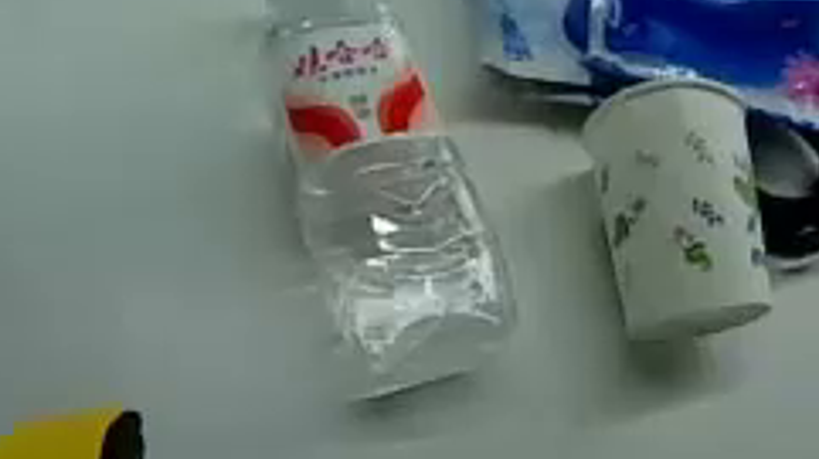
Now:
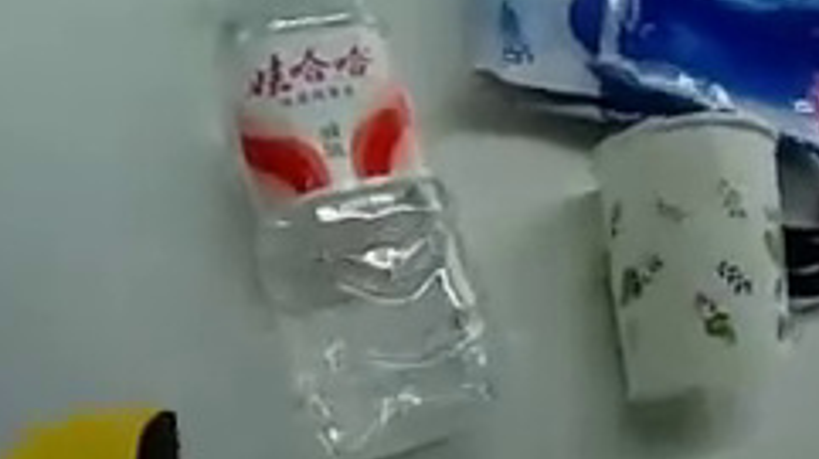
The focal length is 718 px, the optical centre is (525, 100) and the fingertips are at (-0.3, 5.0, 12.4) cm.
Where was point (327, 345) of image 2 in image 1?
[362, 291]
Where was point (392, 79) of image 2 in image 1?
[409, 62]
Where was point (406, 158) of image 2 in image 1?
[424, 119]
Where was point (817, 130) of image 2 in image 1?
[791, 106]
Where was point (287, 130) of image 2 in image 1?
[324, 100]
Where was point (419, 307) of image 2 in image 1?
[442, 257]
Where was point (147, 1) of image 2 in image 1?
[188, 23]
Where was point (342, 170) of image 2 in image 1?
[370, 127]
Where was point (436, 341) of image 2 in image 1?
[457, 287]
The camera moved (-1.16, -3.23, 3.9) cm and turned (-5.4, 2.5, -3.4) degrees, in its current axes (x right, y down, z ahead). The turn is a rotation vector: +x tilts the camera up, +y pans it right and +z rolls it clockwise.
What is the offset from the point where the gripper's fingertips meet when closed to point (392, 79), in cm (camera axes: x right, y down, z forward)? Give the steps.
In image 1: (409, 62)
Lens distortion: small
Without the rotation = (409, 62) rotated by (5.4, -2.5, 3.4) degrees = (380, -15)
Shift in y = -15 − 79 = -94 px
Pixels from centre = -15 − 100 = -115 px
Depth = (focal length × move down − pixels from centre × move ahead) / shift = (718 × (-3.23) − (-115) × 3.9) / (-94) = (-2319.14 − (-448.5)) / (-94) = -1870.64 / (-94) = 19.9 cm
Right of the camera = (x − centre x) × depth / focal length = (392 − 525) × 19.9 / 718 = -3.7 cm
Down from the camera = (y − centre y) × depth / focal length = (79 − 100) × 19.9 / 718 = -0.6 cm
Offset = (right, down, depth) − fingertips = (-3.7, -0.6, 19.9) − (-0.3, 5.0, 12.4) = (-3.4, -5.6, 7.5) cm
If I closed now, would that point be between the fingertips? no
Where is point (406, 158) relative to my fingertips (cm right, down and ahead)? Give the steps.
In image 1: (424, 119)
Lens distortion: small
Without the rotation = (424, 119) rotated by (5.4, -2.5, 3.4) degrees = (393, 44)
Shift in y = 44 − 158 = -114 px
Pixels from centre = 44 − 100 = -56 px
Depth = (focal length × move down − pixels from centre × move ahead) / shift = (718 × (-3.23) − (-56) × 3.9) / (-114) = (-2319.14 − (-218.4)) / (-114) = -2100.74 / (-114) = 18.4 cm
Right of the camera = (x − centre x) × depth / focal length = (406 − 525) × 18.4 / 718 = -3.0 cm
Down from the camera = (y − centre y) × depth / focal length = (158 − 100) × 18.4 / 718 = 1.5 cm
Offset = (right, down, depth) − fingertips = (-3.0, 1.5, 18.4) − (-0.3, 5.0, 12.4) = (-2.7, -3.5, 6.0) cm
If I closed now, would that point be between the fingertips? no
